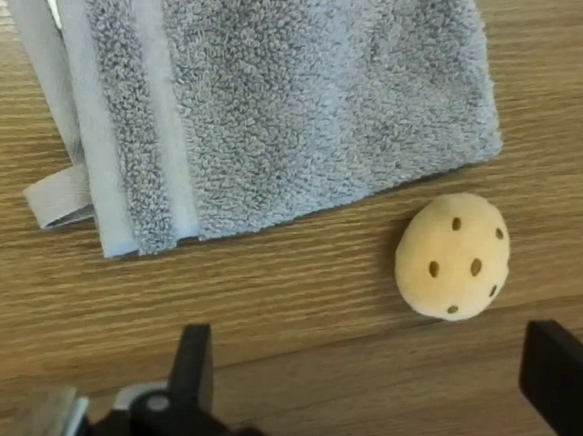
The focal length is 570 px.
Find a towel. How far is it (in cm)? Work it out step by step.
Position in the image: (268, 108)
Edge pixels: (78, 127), (496, 120)
Apparent size = sqrt((496 - 78)**2 + (127 - 120)**2) = 418 px
Actual size ~ 17.1 cm
Depth = focal length * actual size / apparent size = 570 * 17.1 / 418 = 23.3 cm
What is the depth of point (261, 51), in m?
0.224
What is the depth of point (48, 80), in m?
0.228
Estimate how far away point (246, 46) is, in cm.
22.4
